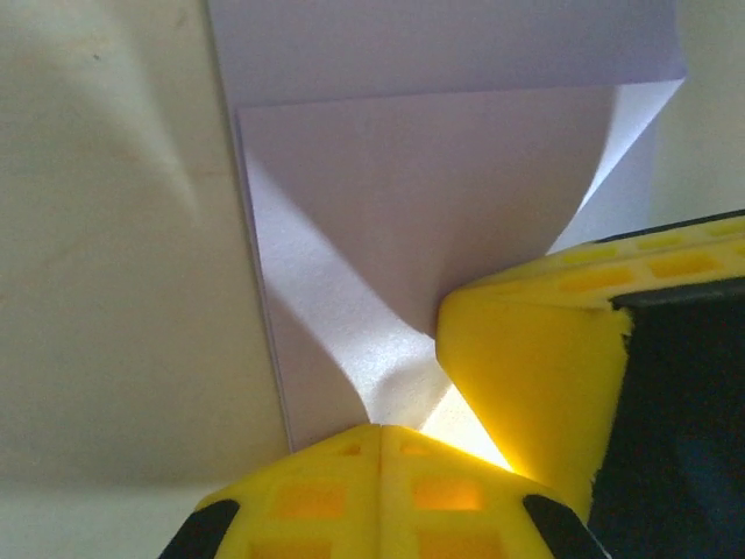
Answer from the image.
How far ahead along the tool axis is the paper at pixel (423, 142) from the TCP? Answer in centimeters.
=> 1.4
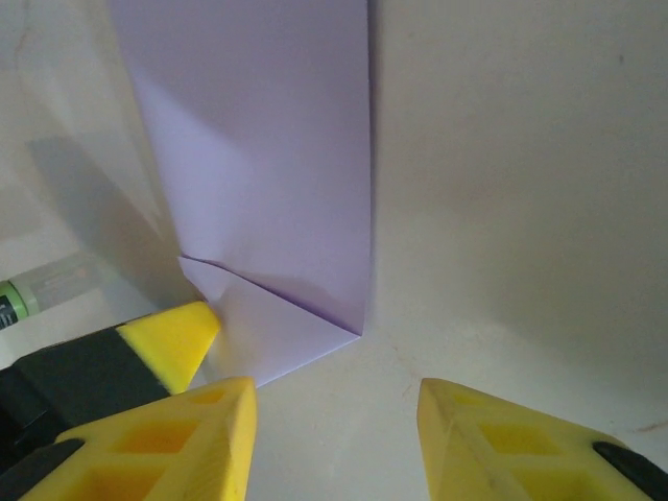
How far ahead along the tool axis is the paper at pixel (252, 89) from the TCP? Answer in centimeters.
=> 6.0
